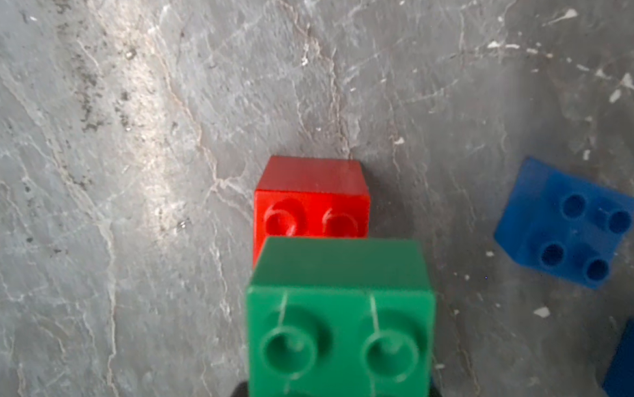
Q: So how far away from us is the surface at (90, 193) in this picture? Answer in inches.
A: I'd estimate 6.4 in.
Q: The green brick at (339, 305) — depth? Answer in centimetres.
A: I'd estimate 7.0 cm.
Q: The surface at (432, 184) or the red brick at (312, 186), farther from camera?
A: The surface at (432, 184) is farther.
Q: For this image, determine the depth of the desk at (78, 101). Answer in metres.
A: Somewhere near 0.152 m.
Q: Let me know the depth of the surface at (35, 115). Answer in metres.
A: It's about 0.154 m away.
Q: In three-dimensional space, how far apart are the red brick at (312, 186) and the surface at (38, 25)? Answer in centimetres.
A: Straight line: 10.5 cm.
